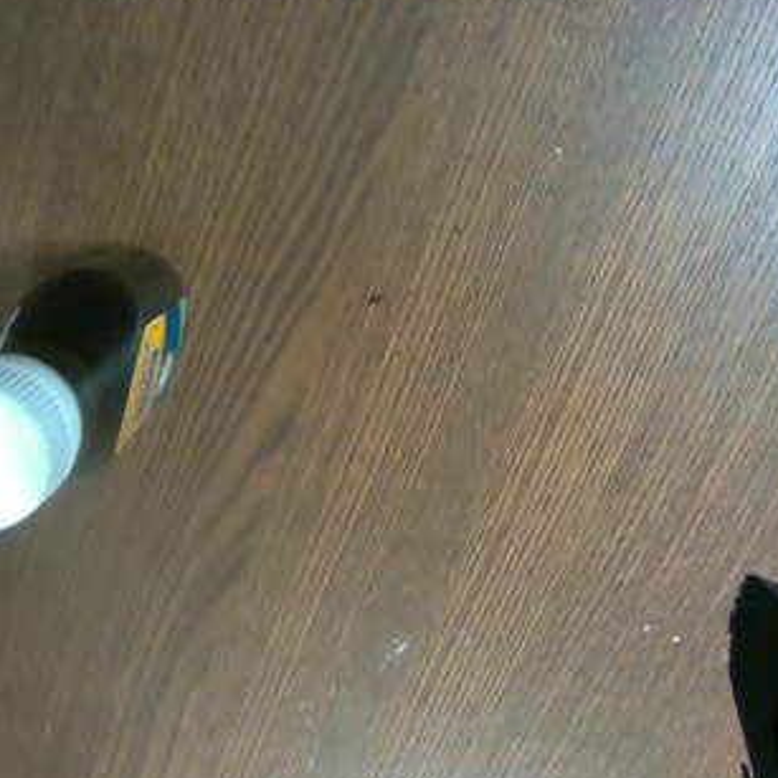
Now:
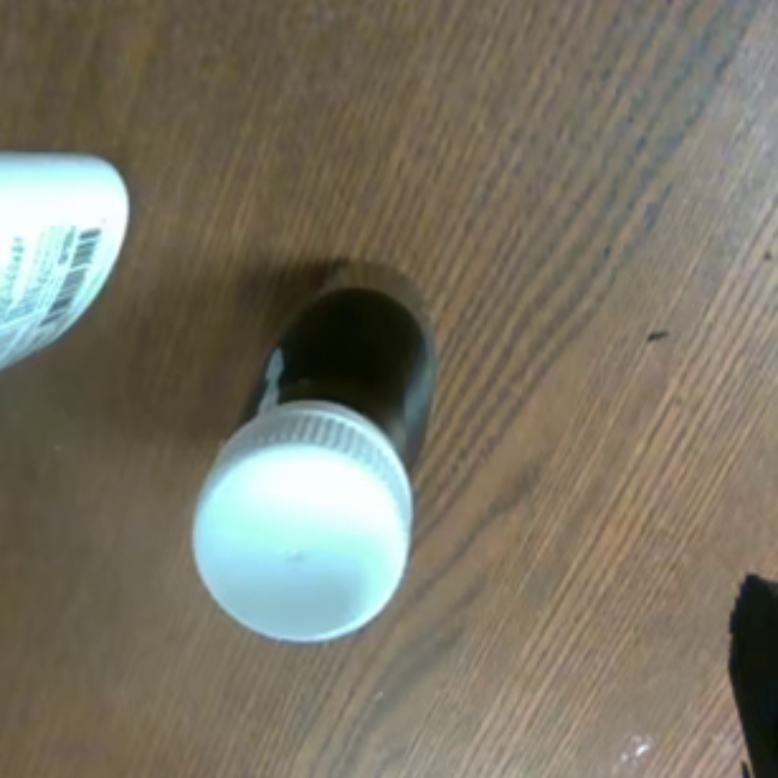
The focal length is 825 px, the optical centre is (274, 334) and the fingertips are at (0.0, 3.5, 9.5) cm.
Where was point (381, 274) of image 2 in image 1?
[146, 257]
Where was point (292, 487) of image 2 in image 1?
out of view
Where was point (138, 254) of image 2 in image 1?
out of view
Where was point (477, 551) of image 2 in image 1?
[251, 488]
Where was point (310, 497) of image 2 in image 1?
out of view
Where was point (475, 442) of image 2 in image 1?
[239, 394]
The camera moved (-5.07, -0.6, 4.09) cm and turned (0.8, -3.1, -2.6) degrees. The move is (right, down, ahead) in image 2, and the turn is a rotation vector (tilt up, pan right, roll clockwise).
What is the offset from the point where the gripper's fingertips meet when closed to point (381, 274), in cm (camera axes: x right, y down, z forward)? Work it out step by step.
In image 1: (146, 257)
Lens distortion: small
Without the rotation = (146, 257) rotated by (-0.8, 3.1, 2.6) degrees = (195, 264)
Disparity in x = 195 - 381 = -186 px
Pixels from centre = 195 - 274 = -79 px
Depth = (focal length · move right - pixels from centre · move ahead) / disparity = (825 · (-5.07) - (-79) · 4.09) / (-186) = (-4182.75 - (-323.11)) / (-186) = -3859.64 / (-186) = 20.8 cm
Right of the camera = (x - centre x) · depth / focal length = (381 - 274) · 20.8 / 825 = 2.7 cm
Down from the camera = (y - centre y) · depth / focal length = (274 - 334) · 20.8 / 825 = -1.5 cm
Offset = (right, down, depth) - fingertips = (2.7, -1.5, 20.8) - (0.0, 3.5, 9.5) = (2.7, -5.0, 11.3) cm
Between the fingers? no
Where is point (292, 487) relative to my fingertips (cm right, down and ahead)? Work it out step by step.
In image 1: out of view, so can't triangulate
Depth ≈ 10.8 cm
Right of the camera = (x - centre x) · depth / focal length = (292 - 274) · 10.8 / 825 = 0.2 cm
Down from the camera = (y - centre y) · depth / focal length = (487 - 334) · 10.8 / 825 = 2.0 cm
Offset = (right, down, depth) - fingertips = (0.2, 2.0, 10.8) - (0.0, 3.5, 9.5) = (0.2, -1.5, 1.3) cm
Between the fingers? no
